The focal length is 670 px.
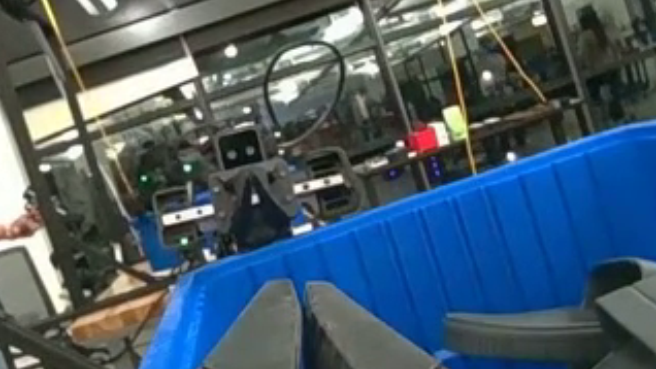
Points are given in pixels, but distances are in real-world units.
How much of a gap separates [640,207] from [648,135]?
65 mm

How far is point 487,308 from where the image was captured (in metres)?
0.62

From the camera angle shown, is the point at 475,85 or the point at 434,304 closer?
the point at 434,304

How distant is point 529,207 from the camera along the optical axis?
2.030 feet

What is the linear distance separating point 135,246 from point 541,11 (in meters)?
3.56

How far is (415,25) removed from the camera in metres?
5.14

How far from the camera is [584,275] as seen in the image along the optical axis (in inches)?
24.66

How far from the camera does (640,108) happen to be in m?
4.80

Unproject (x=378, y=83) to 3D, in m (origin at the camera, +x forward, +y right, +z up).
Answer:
(5.198, 0.367, 0.767)

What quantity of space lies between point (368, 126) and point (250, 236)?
4654 millimetres

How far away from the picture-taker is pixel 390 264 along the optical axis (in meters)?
0.61

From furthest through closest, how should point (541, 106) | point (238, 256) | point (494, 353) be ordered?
point (541, 106), point (238, 256), point (494, 353)

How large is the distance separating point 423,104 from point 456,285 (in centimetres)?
464.8

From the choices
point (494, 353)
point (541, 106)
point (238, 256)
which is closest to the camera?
point (494, 353)

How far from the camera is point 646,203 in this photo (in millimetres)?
618

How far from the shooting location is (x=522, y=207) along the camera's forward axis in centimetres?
61.8

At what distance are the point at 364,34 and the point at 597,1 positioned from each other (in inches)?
63.88

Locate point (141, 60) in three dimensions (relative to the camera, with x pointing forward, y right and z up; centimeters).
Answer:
(528.9, -150.8, 99.7)

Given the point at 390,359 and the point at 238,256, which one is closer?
the point at 390,359

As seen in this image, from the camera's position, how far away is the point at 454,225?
0.61 meters

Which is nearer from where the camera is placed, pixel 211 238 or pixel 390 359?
pixel 390 359

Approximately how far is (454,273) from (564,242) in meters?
0.10

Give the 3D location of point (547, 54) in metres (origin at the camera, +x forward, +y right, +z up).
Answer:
(5.043, 1.560, 0.934)
